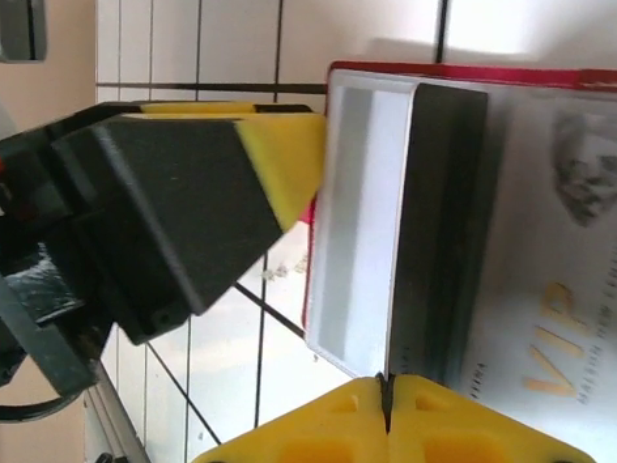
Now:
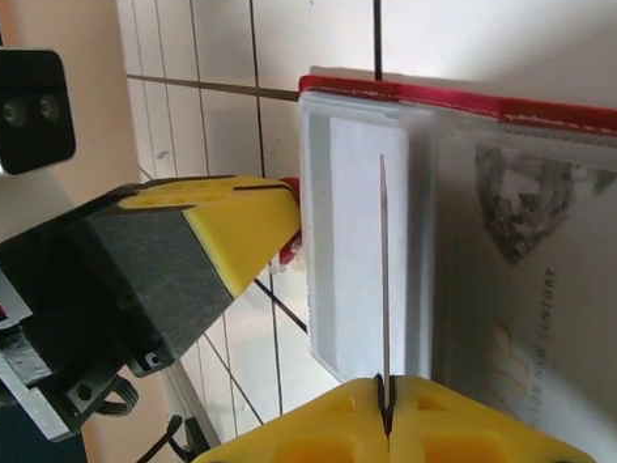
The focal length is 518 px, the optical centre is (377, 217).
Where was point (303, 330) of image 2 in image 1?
[298, 334]
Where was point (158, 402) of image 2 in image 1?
[78, 438]
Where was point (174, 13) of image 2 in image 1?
[175, 13]
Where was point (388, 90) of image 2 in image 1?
[447, 71]
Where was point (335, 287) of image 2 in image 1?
[363, 268]
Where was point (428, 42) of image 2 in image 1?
[498, 28]
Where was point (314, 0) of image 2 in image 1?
out of view
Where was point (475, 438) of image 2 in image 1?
on the gripper
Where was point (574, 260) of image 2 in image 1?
out of view
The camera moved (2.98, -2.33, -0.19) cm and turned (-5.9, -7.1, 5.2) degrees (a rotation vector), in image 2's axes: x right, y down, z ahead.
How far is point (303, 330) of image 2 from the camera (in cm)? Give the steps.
In image 1: (298, 334)
Lens distortion: small
Without the rotation = (298, 334) rotated by (5.9, 7.1, -5.2) degrees = (372, 282)
Parallax in x = 372 - 303 = 69 px
Pixels from centre = 372 - 377 = -5 px
Depth = (focal length × move right - pixels from centre × move ahead) / parallax = (518 × 2.98 - (-5) × (-0.19)) / 69 = (1543.64 - 0.95) / 69 = 1542.69 / 69 = 22.4 cm
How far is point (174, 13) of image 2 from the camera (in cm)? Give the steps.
In image 1: (175, 13)
Lens distortion: small
Without the rotation = (175, 13) rotated by (5.9, 7.1, -5.2) degrees = (219, -24)
Parallax in x = 219 - 174 = 45 px
Pixels from centre = 219 - 377 = -158 px
Depth = (focal length × move right - pixels from centre × move ahead) / parallax = (518 × 2.98 - (-158) × (-0.19)) / 45 = (1543.64 - 30.02) / 45 = 1513.62 / 45 = 33.6 cm
